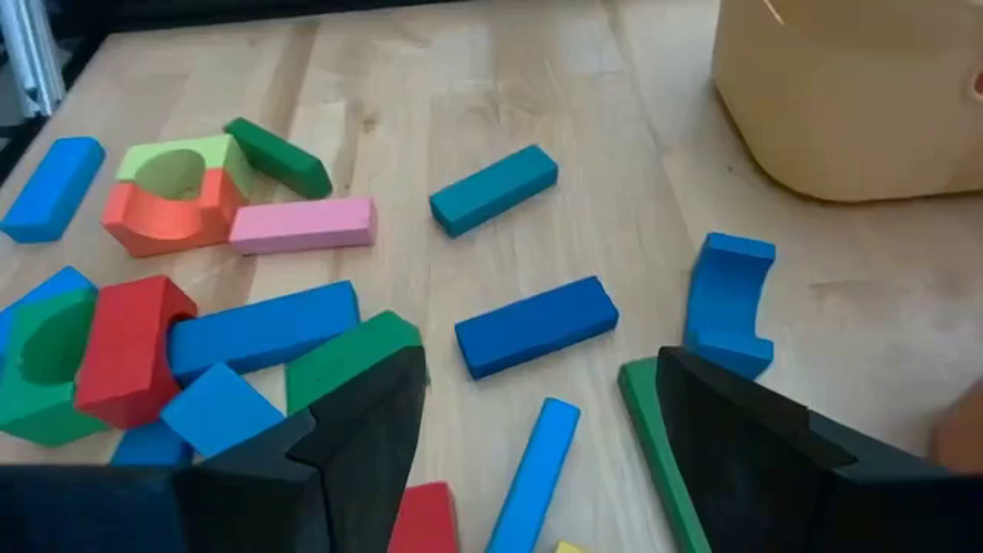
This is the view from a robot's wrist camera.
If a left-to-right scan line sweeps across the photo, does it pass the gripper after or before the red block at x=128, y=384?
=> After
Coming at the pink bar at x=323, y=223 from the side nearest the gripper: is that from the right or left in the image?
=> Right
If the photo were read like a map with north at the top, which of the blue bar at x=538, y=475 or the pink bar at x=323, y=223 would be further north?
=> The pink bar
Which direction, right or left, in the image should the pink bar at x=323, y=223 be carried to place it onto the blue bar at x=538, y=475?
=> Right
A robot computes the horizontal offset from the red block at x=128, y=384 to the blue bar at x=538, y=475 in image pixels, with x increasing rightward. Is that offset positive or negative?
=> Positive
